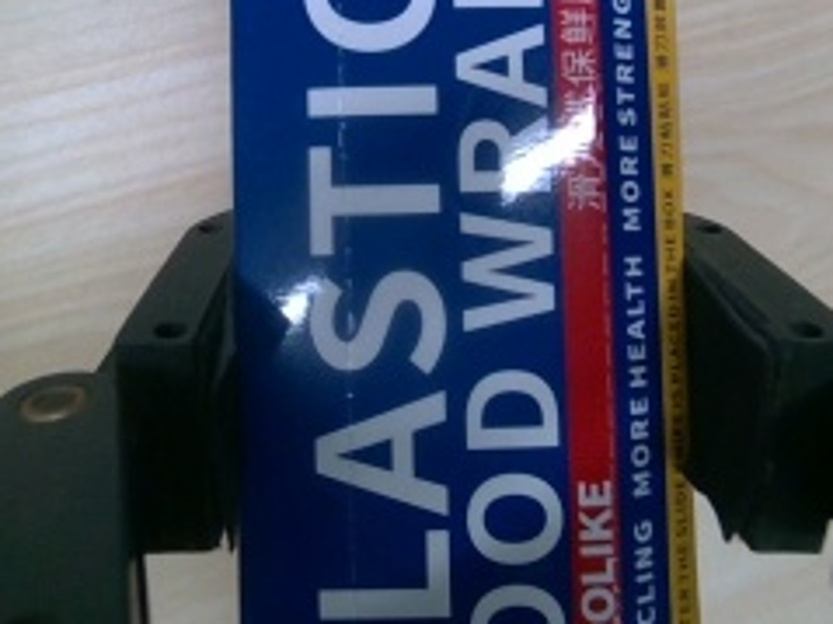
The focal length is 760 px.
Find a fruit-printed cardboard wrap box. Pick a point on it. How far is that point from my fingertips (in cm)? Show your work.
Where the fingertips would meet: pixel (441, 266), depth ≈ 11.4 cm
Fruit-printed cardboard wrap box: pixel (454, 127), depth ≈ 8.5 cm
Ahead = object depth − fingertip depth = 8.5 − 11.4 = -2.9 cm
Right of the fingertips ≈ -0.1 cm
Down from the fingertips ≈ -1.7 cm
Straight-line distance = √(ahead² + right² + down²) = √((-2.9)² + (-0.1)² + (-1.7)²) = 3.4 cm
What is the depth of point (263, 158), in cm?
8.4
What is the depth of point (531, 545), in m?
0.081
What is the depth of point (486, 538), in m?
0.081
